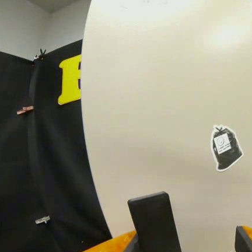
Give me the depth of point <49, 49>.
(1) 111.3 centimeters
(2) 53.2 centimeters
(1) 111.3 centimeters
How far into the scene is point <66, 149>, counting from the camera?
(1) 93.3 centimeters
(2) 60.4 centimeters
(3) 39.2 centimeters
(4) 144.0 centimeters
(1) 93.3 centimeters
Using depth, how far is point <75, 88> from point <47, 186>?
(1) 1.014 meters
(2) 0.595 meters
(2) 0.595 meters
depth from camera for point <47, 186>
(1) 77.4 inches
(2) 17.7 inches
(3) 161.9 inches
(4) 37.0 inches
(4) 37.0 inches
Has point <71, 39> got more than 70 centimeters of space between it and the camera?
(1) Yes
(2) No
(1) Yes
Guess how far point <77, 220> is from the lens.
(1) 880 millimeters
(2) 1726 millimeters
(1) 880 millimeters
